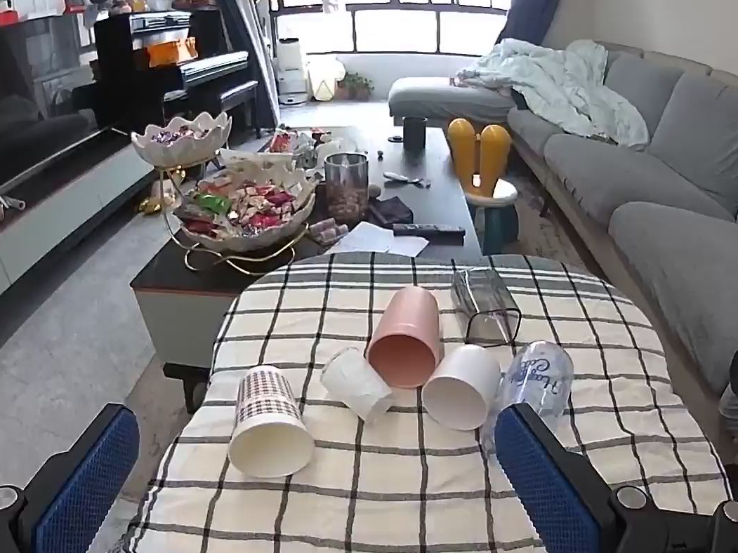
Between the pink cup at (405,351) and the white cup at (460,392), the nearer to the camera turns out to be the white cup.
The true width of the paper cup at (350,380) is 45 mm.
Physically, the paper cup at (350,380) is about 73 mm in length.
